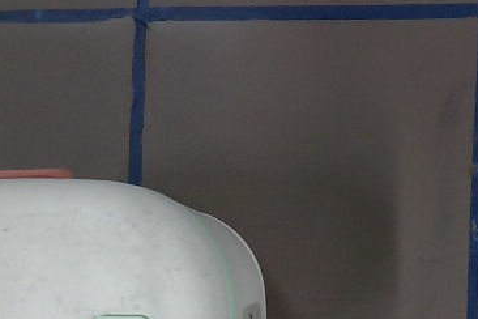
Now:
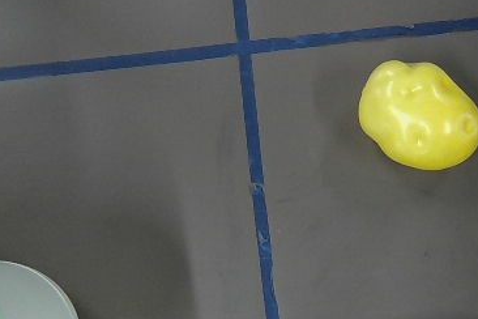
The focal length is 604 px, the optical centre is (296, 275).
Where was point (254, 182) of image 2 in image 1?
[475, 162]
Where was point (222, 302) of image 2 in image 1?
[419, 293]
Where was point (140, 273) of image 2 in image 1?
[332, 248]
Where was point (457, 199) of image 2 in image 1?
out of view
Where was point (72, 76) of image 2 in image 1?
[291, 23]
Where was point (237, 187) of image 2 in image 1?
[455, 166]
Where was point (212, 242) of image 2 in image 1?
[418, 224]
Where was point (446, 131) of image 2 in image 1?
out of view
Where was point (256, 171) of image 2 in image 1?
out of view
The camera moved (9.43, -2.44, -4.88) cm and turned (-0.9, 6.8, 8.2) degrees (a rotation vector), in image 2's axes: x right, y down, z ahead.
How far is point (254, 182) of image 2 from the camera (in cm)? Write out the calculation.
In image 1: (475, 162)
Lens distortion: small
With the camera's turn undone = (475, 162) rotated by (0.9, -6.8, -8.2) degrees = (382, 136)
Parallax in x = 382 − 254 = 128 px
Pixels from centre = 382 − 296 = 86 px
Depth = (focal length × move right − pixels from centre × move ahead) / parallax = (604 × 9.43 − 86 × (-4.88)) / 128 = (5695.72 − (-419.68)) / 128 = 6115.4 / 128 = 47.8 cm
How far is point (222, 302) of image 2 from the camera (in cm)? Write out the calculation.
In image 1: (419, 293)
Lens distortion: small
With the camera's turn undone = (419, 293) rotated by (0.9, -6.8, -8.2) degrees = (347, 271)
Parallax in x = 347 − 222 = 125 px
Pixels from centre = 347 − 296 = 51 px
Depth = (focal length × move right − pixels from centre × move ahead) / parallax = (604 × 9.43 − 51 × (-4.88)) / 125 = (5695.72 − (-248.88)) / 125 = 5944.6 / 125 = 47.6 cm
